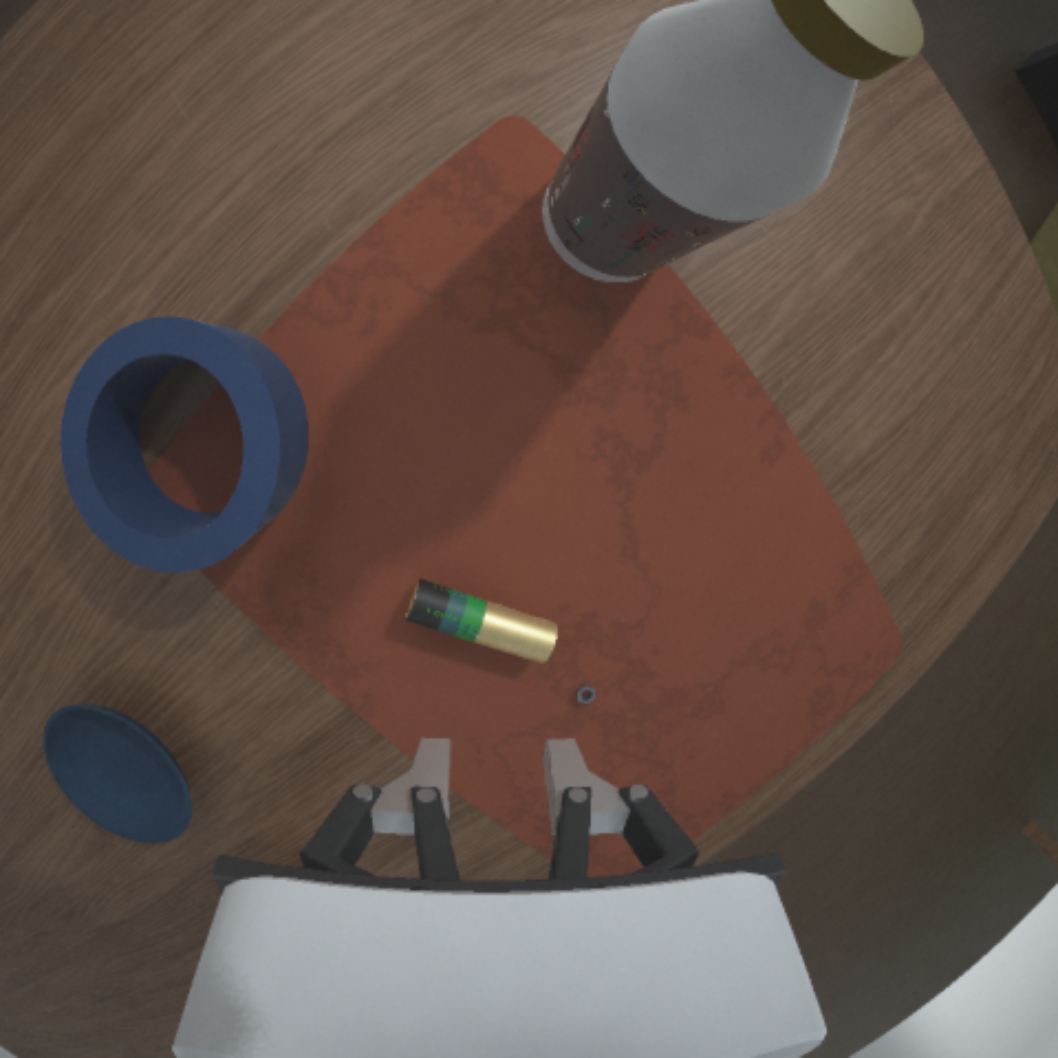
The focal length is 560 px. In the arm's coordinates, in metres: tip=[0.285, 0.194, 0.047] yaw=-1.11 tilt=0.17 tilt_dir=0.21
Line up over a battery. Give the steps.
Battery: pixel (481, 622)
Going straight down, the gripper lands at: (474, 585)
Error right in the image ≈ 0.003 m
Error up in the image ≈ -0.010 m
Image right, in the arm's axes = (cos(yaw), sin(yaw)) = (cos(-1.11), sin(-1.11)) = (0.445, -0.896)
Image up, in the arm's axes = (-sin(yaw), cos(yaw)) = (0.896, 0.445)
Move = error right · image right + error up · image up = 0.003 · (0.445, -0.896) + (-0.010) · (0.896, 0.445) = (-0.008, -0.007) m
Target = tip + move = (0.285, 0.194) + (-0.008, -0.007) = (0.277, 0.187) m
Length of the move = √((-0.008)² + (-0.007)²) = 0.011 m
Lined up already (within 0.02 m)? 0.011 < 0.02, so yes
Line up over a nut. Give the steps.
Nut: pixel (580, 688)
Going straight down, the gripper lands at: (474, 585)
Error right in the image ≈ 0.057 m
Error up in the image ≈ -0.058 m
Image right, in the arm's axes = (cos(yaw), sin(yaw)) = (cos(-1.11), sin(-1.11)) = (0.445, -0.896)
Image up, in the arm's axes = (-sin(yaw), cos(yaw)) = (0.896, 0.445)
Move = error right · image right + error up · image up = 0.057 · (0.445, -0.896) + (-0.058) · (0.896, 0.445) = (-0.027, -0.077) m
Target = tip + move = (0.285, 0.194) + (-0.027, -0.077) = (0.258, 0.117) m
Length of the move = √((-0.027)² + (-0.077)²) = 0.082 m
Lined up already (within 0.02 m)? 0.082 ≥ 0.02, so no
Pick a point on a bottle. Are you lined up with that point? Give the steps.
Bottle: pixel (715, 124)
Going straight down, the gripper lands at: (474, 585)
Error right in the image ≈ 0.045 m
Error up in the image ≈ 0.160 m
Image right, in the arm's axes = (cos(yaw), sin(yaw)) = (cos(-1.11), sin(-1.11)) = (0.445, -0.896)
Image up, in the arm's axes = (-sin(yaw), cos(yaw)) = (0.896, 0.445)
Move = error right · image right + error up · image up = 0.045 · (0.445, -0.896) + 0.160 · (0.896, 0.445) = (0.163, 0.031) m
Target = tip + move = (0.285, 0.194) + (0.163, 0.031) = (0.448, 0.225) m
Length of the move = √(0.163² + 0.031²) = 0.166 m
Lined up (within 0.02 m)? 0.166 ≥ 0.02, so no
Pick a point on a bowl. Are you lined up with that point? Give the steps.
Bowl: pixel (117, 772)
Going straight down, the gripper lands at: (474, 585)
Error right in the image ≈ -0.229 m
Error up in the image ≈ -0.137 m
Image right, in the arm's axes = (cos(yaw), sin(yaw)) = (cos(-1.11), sin(-1.11)) = (0.445, -0.896)
Image up, in the arm's axes = (-sin(yaw), cos(yaw)) = (0.896, 0.445)
Move = error right · image right + error up · image up = -0.229 · (0.445, -0.896) + (-0.137) · (0.896, 0.445) = (-0.225, 0.144) m
Target = tip + move = (0.285, 0.194) + (-0.225, 0.144) = (0.060, 0.338) m
Length of the move = √((-0.225)² + 0.144²) = 0.267 m
Lined up (within 0.02 m)? 0.267 ≥ 0.02, so no
